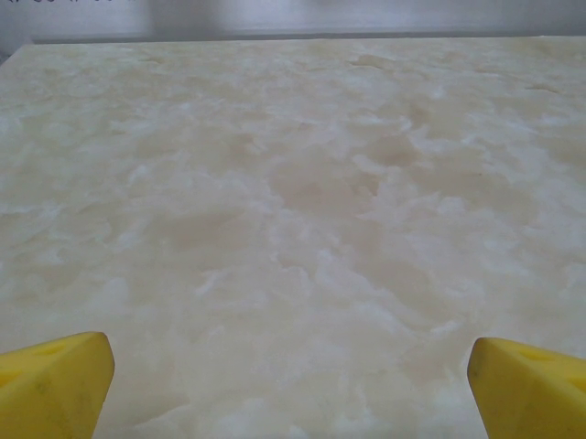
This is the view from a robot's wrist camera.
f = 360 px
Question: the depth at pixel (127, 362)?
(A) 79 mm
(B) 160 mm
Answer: (B)

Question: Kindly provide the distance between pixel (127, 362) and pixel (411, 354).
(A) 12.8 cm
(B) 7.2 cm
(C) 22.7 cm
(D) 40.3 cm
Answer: (A)

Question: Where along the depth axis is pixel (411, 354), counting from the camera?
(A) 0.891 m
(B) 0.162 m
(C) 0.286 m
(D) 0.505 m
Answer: (B)

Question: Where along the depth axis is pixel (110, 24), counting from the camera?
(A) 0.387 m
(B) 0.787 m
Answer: (A)

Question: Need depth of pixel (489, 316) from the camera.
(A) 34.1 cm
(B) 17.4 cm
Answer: (B)

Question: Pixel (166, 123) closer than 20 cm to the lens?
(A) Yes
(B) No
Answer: (B)

